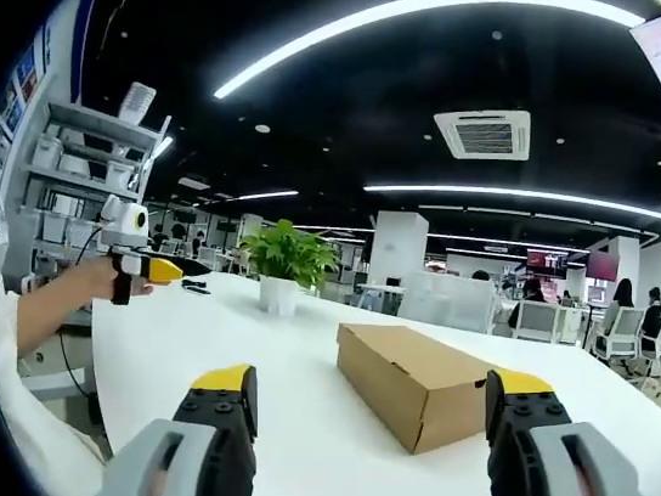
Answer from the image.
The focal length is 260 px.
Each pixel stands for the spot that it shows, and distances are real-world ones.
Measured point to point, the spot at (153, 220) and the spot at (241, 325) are 5.86 meters apart.
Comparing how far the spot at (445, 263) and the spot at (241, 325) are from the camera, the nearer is the spot at (241, 325).
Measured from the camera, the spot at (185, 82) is 2.21 meters away.
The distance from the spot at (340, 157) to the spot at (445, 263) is 2.94 meters.
